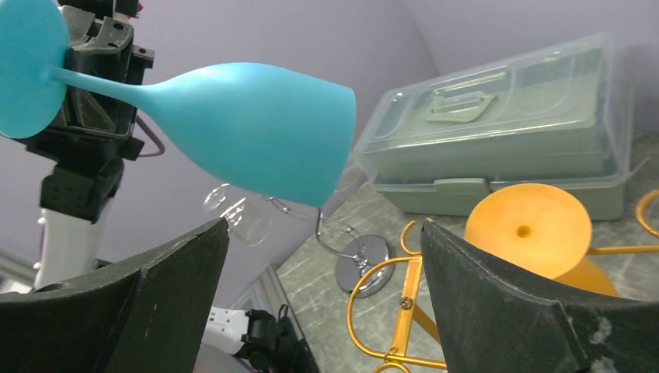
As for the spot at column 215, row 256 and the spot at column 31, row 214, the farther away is the spot at column 31, row 214.
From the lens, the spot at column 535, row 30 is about 60.0 centimetres away.
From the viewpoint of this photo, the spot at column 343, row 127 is 18.1 centimetres away.
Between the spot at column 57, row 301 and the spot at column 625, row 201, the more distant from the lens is the spot at column 625, row 201.
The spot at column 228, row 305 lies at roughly 94.8 centimetres from the camera.
